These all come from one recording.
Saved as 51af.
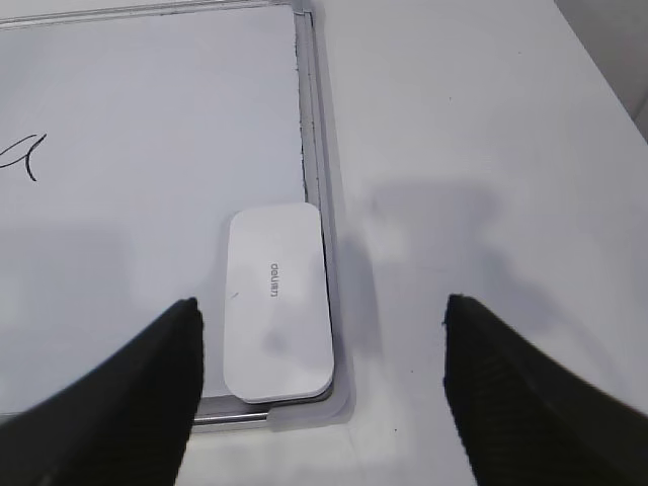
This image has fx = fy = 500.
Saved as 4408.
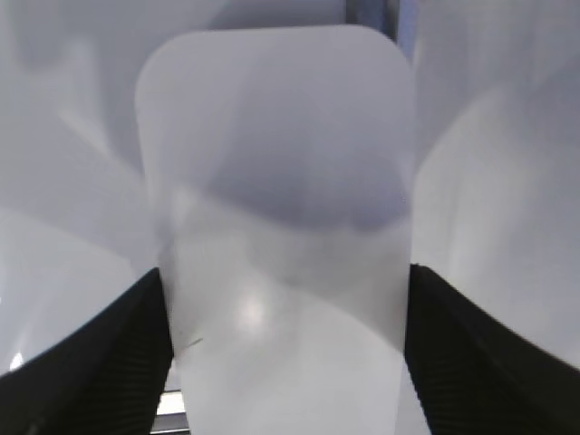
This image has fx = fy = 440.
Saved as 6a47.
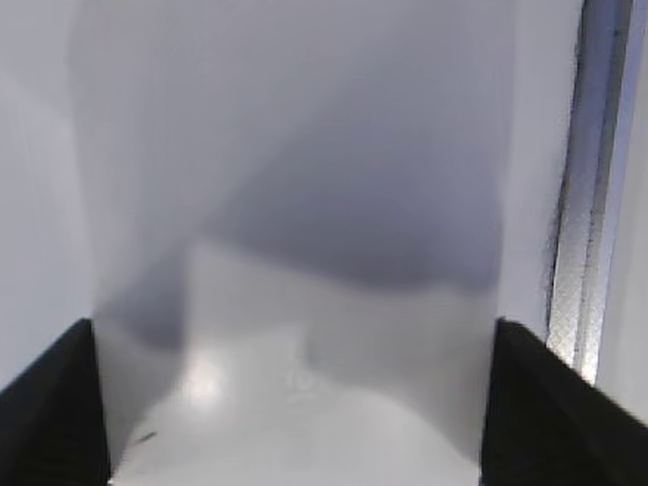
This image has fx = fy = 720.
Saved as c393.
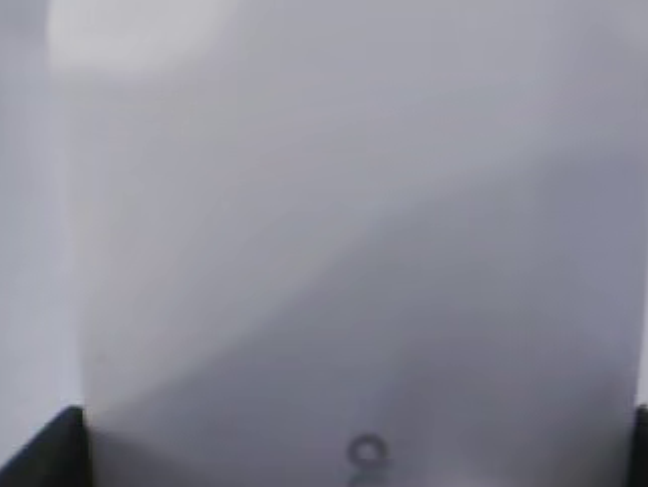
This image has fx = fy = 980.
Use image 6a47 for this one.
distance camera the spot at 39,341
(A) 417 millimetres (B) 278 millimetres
(B)

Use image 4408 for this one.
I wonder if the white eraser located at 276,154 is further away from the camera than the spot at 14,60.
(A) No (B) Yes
(A)

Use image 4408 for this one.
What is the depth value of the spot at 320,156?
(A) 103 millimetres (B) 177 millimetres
(A)

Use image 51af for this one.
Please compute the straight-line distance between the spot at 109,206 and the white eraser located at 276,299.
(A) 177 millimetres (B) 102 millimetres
(A)

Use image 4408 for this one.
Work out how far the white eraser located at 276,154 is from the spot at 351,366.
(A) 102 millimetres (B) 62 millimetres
(B)

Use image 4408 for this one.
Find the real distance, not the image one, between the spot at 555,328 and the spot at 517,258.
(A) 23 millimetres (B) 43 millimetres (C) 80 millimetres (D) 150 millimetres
(B)

